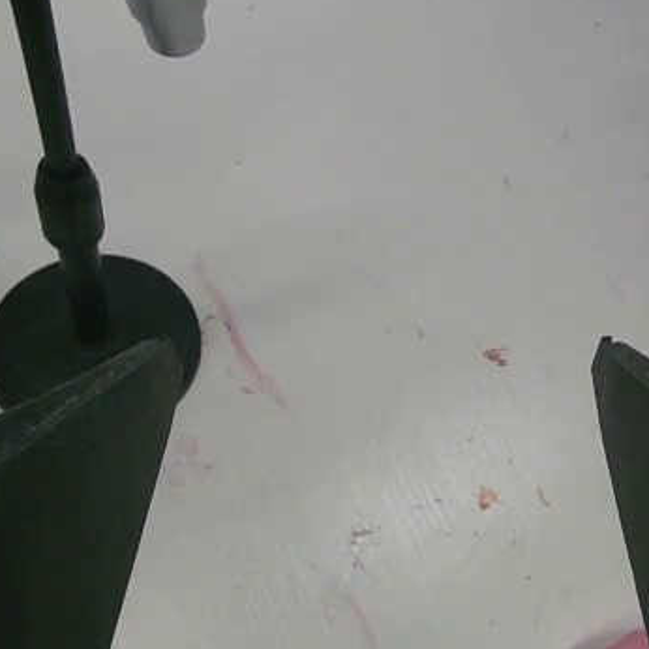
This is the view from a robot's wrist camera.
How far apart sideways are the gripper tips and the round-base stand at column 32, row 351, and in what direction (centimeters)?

Left by 19 centimeters

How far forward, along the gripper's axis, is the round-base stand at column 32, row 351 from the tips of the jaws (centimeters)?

13 centimeters

